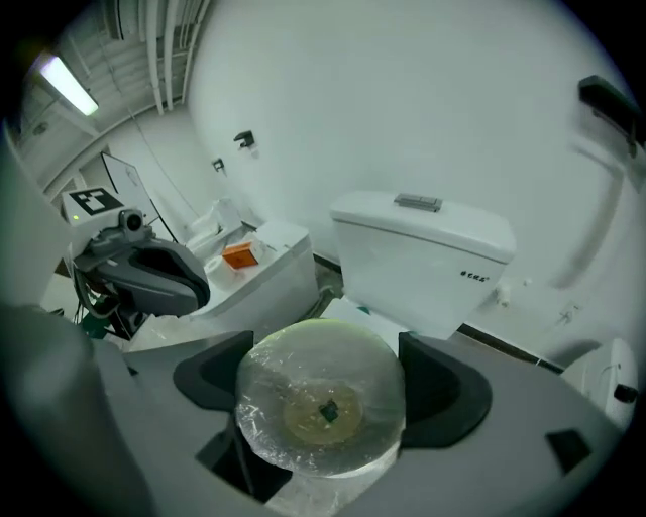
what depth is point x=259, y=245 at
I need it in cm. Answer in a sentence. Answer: Point x=259, y=245 lies at roughly 66.1 cm from the camera.
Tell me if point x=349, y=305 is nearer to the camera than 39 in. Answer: yes
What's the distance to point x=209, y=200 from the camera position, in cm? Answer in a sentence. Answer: From the lens, point x=209, y=200 is about 227.0 cm away.
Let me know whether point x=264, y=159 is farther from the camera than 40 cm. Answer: yes
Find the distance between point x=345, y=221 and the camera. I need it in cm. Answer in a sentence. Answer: Point x=345, y=221 sits 32.2 cm from the camera.
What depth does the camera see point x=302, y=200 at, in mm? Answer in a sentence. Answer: The camera sees point x=302, y=200 at a depth of 977 mm.
